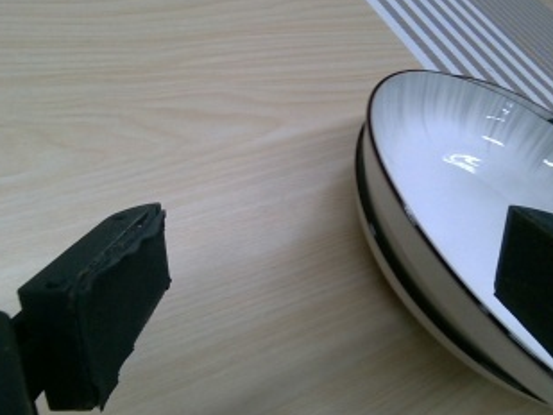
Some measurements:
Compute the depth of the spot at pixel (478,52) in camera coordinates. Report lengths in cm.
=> 34.5cm, roughly.
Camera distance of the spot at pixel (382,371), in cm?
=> Looks like 15.9cm.
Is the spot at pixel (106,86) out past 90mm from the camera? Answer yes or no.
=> yes
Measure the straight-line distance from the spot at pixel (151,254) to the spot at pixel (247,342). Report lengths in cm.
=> The distance is about 8.0cm.
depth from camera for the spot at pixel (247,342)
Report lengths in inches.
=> Maybe 6.0in.
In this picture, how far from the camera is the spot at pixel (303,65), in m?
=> The camera is 0.263m from the spot at pixel (303,65).
